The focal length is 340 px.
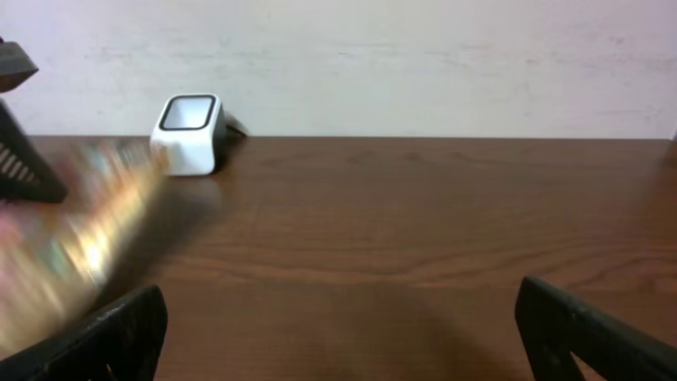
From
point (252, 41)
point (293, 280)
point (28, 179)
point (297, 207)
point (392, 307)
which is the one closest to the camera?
point (28, 179)

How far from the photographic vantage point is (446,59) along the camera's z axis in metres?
0.547

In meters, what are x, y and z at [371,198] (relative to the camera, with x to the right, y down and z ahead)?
(0.047, 0.012, 0.441)

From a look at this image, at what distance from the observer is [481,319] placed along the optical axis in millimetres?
283

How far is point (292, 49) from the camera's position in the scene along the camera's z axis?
54.8cm

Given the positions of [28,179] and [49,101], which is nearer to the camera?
[28,179]

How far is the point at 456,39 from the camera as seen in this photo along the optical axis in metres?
0.531

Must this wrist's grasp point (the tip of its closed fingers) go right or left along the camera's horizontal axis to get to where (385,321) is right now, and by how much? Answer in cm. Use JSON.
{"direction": "right", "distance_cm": 4.2}

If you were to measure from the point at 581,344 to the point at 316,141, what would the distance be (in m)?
0.544

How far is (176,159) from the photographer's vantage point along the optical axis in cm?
48.2

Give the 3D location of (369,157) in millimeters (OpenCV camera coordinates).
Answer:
(54, -50, 540)

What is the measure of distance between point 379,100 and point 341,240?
0.306 m

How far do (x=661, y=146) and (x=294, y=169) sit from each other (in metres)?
0.603

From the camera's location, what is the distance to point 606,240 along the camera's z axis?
1.189ft

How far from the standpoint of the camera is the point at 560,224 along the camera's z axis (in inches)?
15.24

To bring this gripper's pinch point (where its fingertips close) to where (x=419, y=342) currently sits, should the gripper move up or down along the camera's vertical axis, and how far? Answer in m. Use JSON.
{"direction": "down", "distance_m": 0.084}

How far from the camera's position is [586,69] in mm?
546

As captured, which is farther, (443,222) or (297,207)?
(297,207)

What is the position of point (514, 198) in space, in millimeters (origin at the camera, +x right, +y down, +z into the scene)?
(228, 12, 436)

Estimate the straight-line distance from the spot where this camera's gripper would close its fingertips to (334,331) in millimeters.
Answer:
198

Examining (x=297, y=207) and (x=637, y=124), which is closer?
(x=297, y=207)

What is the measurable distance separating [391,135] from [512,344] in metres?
0.415

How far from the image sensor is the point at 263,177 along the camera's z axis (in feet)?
1.616

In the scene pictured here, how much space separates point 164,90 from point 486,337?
59.8cm

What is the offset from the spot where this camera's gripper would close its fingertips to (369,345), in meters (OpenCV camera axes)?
(0.027, 0.086, 0.170)

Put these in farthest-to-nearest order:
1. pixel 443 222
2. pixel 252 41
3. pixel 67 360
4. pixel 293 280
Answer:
1. pixel 252 41
2. pixel 443 222
3. pixel 293 280
4. pixel 67 360

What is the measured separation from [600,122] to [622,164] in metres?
0.114
